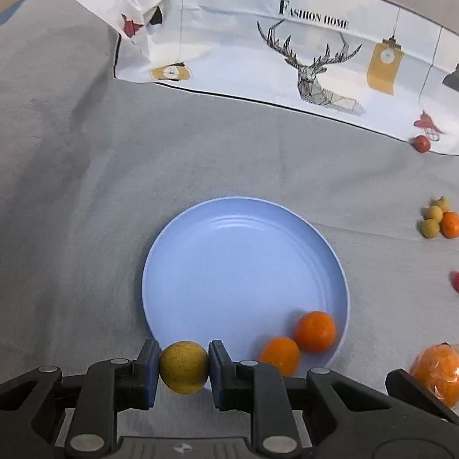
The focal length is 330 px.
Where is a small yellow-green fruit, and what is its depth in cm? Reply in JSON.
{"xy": [184, 364], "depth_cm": 13.5}
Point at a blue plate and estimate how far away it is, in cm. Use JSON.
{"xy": [235, 269], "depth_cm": 31.3}
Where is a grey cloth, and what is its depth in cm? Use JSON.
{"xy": [73, 163], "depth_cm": 31.0}
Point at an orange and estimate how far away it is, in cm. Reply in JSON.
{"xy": [281, 352], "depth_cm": 25.8}
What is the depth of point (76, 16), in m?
0.281
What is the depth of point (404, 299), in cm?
31.5
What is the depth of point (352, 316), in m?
0.305
